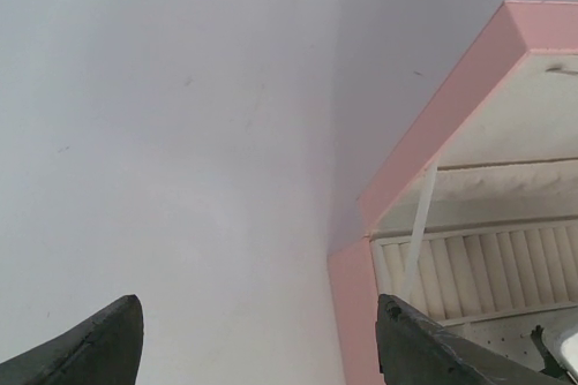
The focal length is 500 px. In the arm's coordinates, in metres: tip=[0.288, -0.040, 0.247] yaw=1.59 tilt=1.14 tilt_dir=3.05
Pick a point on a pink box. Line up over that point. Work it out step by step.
Pink box: at (348, 303)
Spot straight below the gripper: (188, 346)
Error right in the image ≈ 0.118 m
Error up in the image ≈ 0.032 m
Image right, in the arm's axes = (cos(yaw), sin(yaw)) = (cos(1.59), sin(1.59)) = (-0.019, 1.000)
Image up, in the arm's axes = (-sin(yaw), cos(yaw)) = (-1.000, -0.019)
Move = error right × image right + error up × image up = 0.118 × (-0.019, 1.000) + 0.032 × (-1.000, -0.019) = (-0.034, 0.117) m
Goal = tip + move = (0.288, -0.040) + (-0.034, 0.117) = (0.254, 0.077) m
Distance to move = √((-0.034)² + 0.117²) = 0.122 m
Lined up before moving (within 0.02 m)? 0.122 ≥ 0.02, so no
